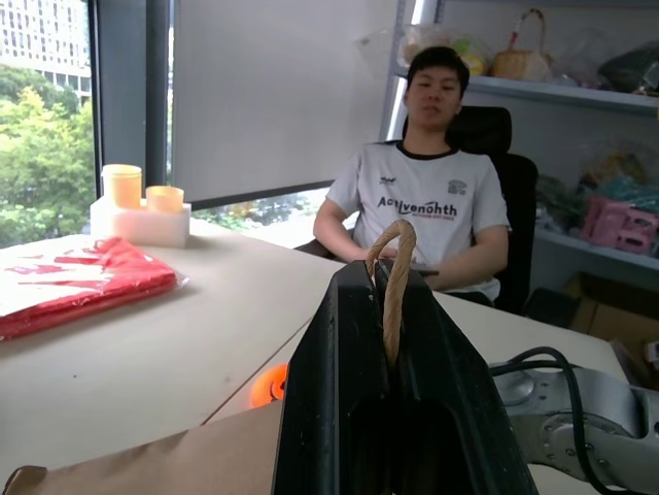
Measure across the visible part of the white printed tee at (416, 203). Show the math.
Physical size ≈ 48.3 cm
Edges: (329, 190), (506, 217)
Size in pixels = √((506 − 329)² + (217 − 190)²) = 179 px
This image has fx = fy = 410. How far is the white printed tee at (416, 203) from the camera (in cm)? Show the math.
Distance = focal length × physical size / size in pixels = 410 × 48.3 / 179 = 110.6 cm
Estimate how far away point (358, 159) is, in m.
1.16
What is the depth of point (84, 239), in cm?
58.7
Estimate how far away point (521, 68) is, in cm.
131.8
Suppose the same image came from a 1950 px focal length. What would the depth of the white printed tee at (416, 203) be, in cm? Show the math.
Distance = focal length × physical size / size in pixels = 1950 × 48.3 / 179 = 526.2 cm
